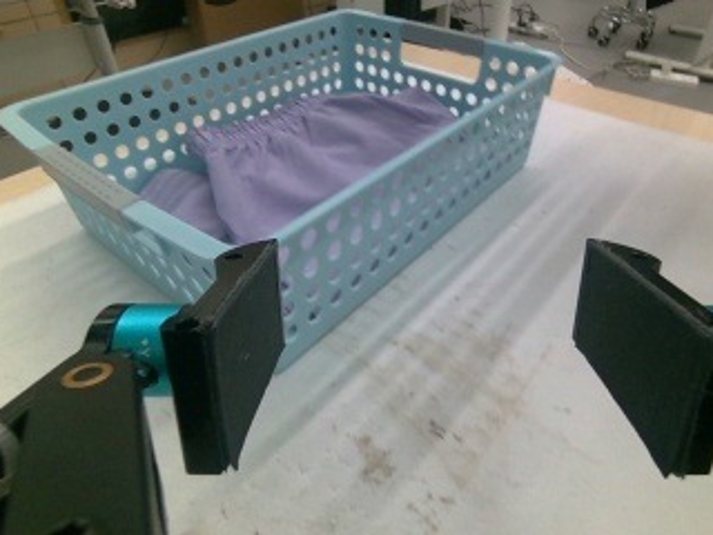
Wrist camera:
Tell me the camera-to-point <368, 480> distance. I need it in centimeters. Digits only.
19.6

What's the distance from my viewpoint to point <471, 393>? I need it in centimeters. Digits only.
22.5

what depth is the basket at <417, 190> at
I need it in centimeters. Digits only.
25.5

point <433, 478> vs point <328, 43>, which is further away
point <328, 43>

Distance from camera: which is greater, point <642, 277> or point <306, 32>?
point <306, 32>

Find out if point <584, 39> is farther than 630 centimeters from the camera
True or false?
false

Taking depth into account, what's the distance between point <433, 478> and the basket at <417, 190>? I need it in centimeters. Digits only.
14.0

